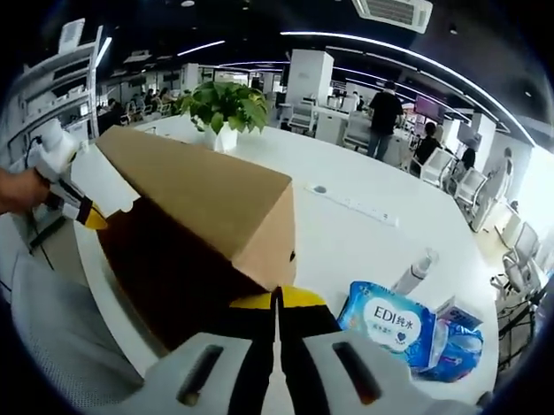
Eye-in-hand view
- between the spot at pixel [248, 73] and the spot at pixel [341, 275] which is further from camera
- the spot at pixel [248, 73]
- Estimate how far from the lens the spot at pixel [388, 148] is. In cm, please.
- roughly 243 centimeters
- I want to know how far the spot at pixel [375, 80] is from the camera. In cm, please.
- roughly 439 centimeters
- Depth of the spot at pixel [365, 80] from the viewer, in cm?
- roughly 456 centimeters
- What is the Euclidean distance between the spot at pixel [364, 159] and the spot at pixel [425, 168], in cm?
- roughly 170 centimeters
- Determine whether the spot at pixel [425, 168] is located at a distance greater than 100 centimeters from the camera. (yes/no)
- yes
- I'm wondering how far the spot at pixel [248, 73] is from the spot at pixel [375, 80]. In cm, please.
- roughly 432 centimeters
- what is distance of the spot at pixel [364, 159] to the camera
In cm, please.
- roughly 88 centimeters
